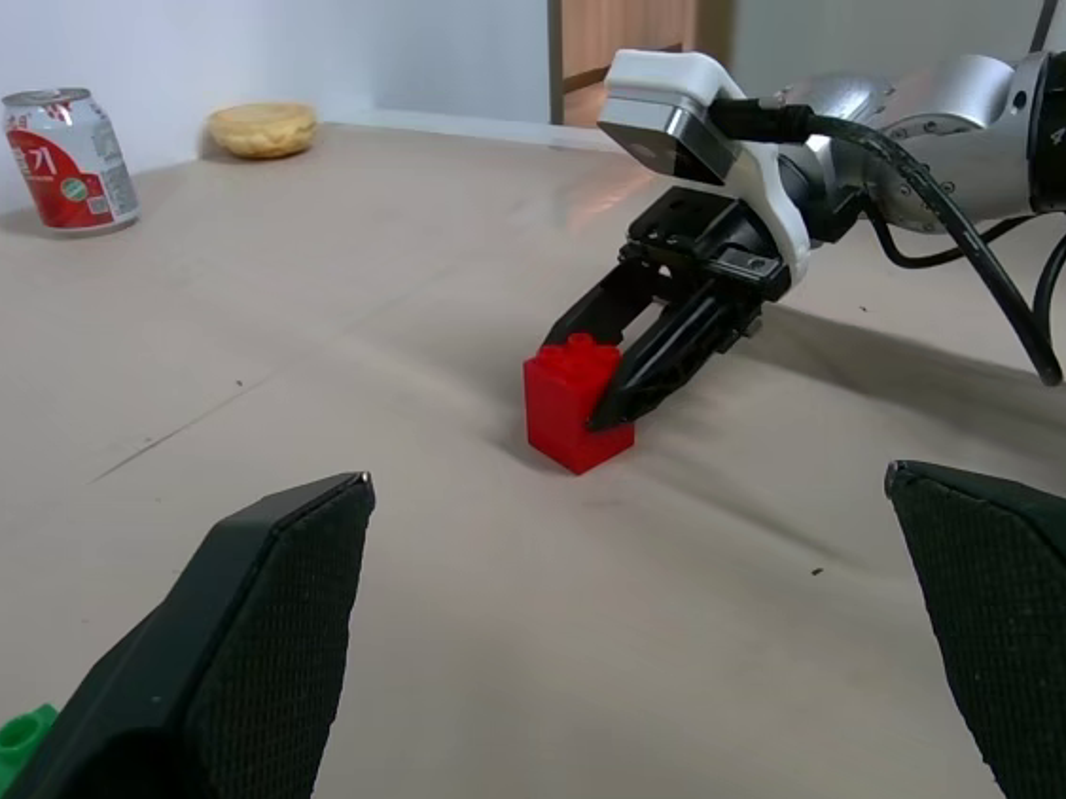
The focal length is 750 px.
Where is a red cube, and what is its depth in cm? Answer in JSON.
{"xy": [578, 400], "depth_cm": 27.0}
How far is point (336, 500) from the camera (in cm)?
8.9
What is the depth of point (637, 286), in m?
0.322
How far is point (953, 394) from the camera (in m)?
0.337
